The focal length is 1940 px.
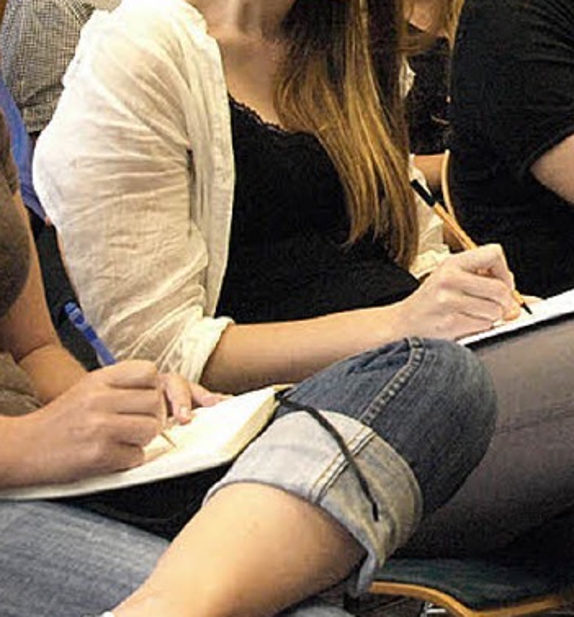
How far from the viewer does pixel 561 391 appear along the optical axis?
1.76 metres

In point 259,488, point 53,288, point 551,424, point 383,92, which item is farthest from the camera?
point 53,288

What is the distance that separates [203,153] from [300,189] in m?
0.13

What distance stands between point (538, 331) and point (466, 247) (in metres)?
0.47

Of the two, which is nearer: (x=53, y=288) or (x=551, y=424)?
(x=551, y=424)

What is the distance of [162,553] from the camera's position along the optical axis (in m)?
1.42

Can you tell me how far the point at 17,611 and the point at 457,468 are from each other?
1.20ft

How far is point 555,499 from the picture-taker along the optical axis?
1760 millimetres

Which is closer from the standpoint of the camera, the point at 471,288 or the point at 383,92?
the point at 471,288

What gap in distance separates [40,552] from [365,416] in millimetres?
261

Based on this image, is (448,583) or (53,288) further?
(53,288)

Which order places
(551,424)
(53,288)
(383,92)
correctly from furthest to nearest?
(53,288) > (383,92) > (551,424)

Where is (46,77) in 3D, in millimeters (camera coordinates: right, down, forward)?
(-379, -364, 3050)

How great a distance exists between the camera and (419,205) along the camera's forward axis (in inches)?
85.6

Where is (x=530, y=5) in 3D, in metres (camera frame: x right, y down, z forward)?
(0.28, -0.35, 2.23)

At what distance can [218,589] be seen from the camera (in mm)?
1321

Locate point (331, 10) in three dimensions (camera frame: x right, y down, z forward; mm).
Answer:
(49, -327, 2125)

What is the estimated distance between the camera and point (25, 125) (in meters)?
3.03

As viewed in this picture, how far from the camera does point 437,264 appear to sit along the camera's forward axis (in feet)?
7.05

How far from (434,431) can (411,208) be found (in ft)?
2.15

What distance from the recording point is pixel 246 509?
139 centimetres

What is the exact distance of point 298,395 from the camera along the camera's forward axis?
1542 mm

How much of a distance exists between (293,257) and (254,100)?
18 centimetres
